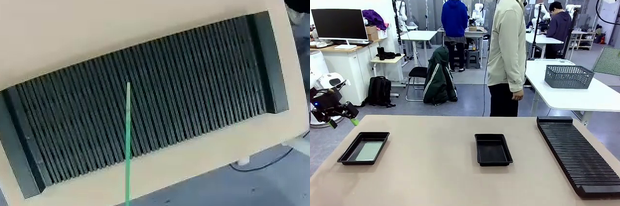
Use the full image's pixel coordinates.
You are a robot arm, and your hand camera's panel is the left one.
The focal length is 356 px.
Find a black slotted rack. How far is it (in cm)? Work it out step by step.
Location: (200, 91)
Endpoints: (123, 49), (158, 149)
Size in the image = √((158 - 123)² + (149 - 49)²) = 106 px
Real size ≈ 17.7 cm
Depth = focal length × real size / size in the image = 356 × 17.7 / 106 = 59.4 cm
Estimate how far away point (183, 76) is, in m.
0.57
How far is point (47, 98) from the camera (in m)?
0.56
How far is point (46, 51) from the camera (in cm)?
55.8
